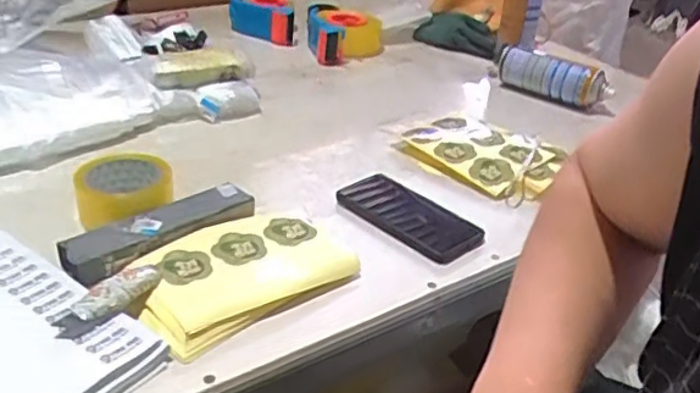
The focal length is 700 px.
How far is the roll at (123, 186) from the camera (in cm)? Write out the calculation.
Opposite edges: (76, 202), (172, 170)
True span: about 11.5 cm
Apparent span = sqrt((172 - 76)^2 + (202 - 170)^2) = 101 px
Depth = focal length * true span / apparent span = 700 * 11.5 / 101 = 79.7 cm
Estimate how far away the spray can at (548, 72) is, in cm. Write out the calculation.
Opposite edges: (495, 61), (613, 94)
True span: about 20.3 cm
Apparent span = sqrt((613 - 495)^2 + (94 - 61)^2) = 123 px
Depth = focal length * true span / apparent span = 700 * 20.3 / 123 = 115.5 cm
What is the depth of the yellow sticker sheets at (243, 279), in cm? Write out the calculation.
Opposite edges: (140, 321), (323, 231)
True span: about 20.1 cm
Apparent span = sqrt((323 - 140)^2 + (321 - 231)^2) = 204 px
Depth = focal length * true span / apparent span = 700 * 20.1 / 204 = 69.0 cm
